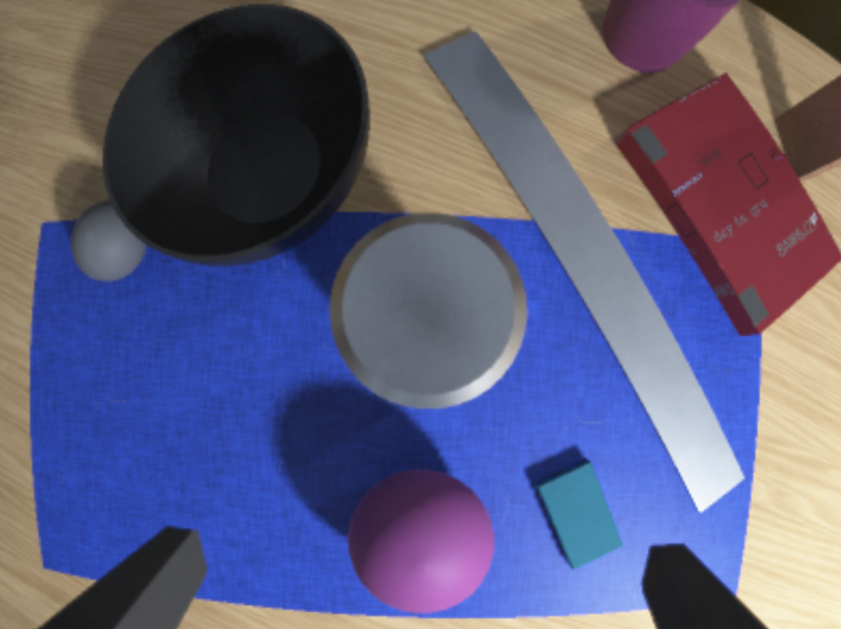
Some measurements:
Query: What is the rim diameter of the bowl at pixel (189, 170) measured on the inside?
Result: 12.1 cm
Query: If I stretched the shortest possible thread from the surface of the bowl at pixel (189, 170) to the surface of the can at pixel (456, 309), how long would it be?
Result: 3.7 cm
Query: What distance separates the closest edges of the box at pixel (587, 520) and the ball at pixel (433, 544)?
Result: 3.2 cm
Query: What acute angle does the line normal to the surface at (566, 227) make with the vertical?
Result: 0 deg
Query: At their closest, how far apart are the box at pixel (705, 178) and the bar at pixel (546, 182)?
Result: 3.2 cm
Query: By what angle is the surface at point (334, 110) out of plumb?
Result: 39 deg
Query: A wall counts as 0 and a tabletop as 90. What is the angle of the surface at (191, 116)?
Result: 39 deg
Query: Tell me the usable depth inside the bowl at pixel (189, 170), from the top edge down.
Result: 6.0 cm
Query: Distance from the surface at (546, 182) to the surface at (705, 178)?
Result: 8.6 cm
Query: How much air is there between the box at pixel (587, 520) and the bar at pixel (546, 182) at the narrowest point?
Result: 4.1 cm
